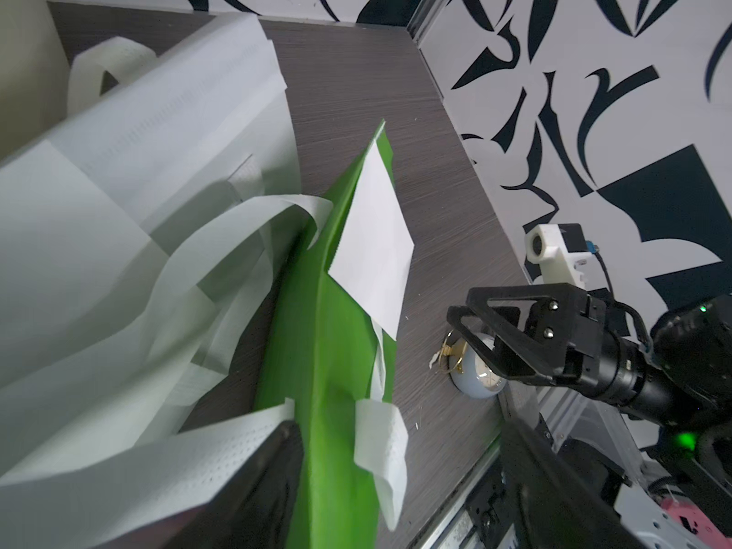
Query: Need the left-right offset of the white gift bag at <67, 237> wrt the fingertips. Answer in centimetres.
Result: Left by 11.3 cm.
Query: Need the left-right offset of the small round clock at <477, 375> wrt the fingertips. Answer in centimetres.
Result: Right by 11.6 cm.
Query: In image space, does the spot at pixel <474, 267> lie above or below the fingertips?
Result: Above.
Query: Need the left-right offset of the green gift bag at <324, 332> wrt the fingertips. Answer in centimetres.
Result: Left by 3.6 cm.
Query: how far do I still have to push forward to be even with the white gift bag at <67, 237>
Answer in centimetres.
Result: 3.5 cm.
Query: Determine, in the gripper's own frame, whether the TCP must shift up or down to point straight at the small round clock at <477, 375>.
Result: Down.
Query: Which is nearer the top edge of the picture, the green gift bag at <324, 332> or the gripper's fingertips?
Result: The green gift bag at <324, 332>.
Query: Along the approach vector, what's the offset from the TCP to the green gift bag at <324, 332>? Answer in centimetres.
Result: 5.9 cm.
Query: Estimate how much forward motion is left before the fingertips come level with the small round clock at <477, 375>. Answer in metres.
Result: 0.261 m.
